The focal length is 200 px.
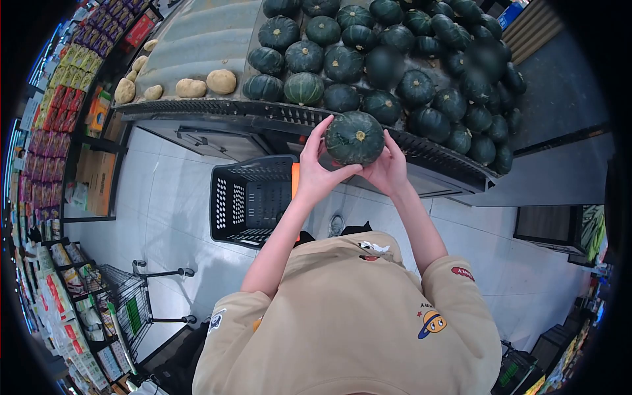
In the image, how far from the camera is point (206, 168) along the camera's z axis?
1.51 metres

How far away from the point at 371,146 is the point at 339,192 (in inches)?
45.16

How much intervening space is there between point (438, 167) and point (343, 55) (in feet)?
1.49

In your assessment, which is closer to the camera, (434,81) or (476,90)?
(476,90)

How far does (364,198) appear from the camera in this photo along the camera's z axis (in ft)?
4.75

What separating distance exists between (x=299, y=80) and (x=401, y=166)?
0.933 feet

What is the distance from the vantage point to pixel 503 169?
384 mm

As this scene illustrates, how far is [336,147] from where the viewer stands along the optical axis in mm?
283

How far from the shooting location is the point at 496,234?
51.27 inches

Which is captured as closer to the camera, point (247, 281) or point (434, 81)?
point (247, 281)

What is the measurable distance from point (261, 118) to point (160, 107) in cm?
42.8

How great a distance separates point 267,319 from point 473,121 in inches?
24.15

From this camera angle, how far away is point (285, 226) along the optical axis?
328 millimetres

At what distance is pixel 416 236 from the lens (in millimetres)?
342

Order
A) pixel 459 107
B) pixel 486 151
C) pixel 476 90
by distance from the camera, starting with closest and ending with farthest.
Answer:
1. pixel 476 90
2. pixel 459 107
3. pixel 486 151

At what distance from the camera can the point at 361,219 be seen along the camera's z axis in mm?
1434

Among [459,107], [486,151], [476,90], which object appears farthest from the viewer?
[486,151]

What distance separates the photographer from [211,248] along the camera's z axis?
1.47 meters

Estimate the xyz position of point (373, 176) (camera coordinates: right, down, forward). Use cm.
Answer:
(10.8, -5.2, 34.7)

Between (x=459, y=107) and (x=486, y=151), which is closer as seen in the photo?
(x=459, y=107)

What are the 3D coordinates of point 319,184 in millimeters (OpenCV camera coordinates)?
(10, -32, 305)

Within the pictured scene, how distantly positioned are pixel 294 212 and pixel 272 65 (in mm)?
334

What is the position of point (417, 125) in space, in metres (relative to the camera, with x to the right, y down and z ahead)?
(0.250, -0.192, 0.413)
